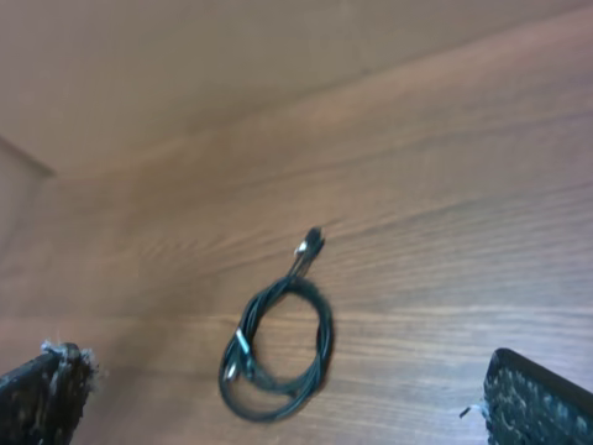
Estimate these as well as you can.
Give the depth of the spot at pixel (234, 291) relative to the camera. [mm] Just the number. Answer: 532
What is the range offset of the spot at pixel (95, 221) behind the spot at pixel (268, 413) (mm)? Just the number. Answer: 372
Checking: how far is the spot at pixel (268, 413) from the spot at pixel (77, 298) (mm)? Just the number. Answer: 454
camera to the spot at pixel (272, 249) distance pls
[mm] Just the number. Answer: 538
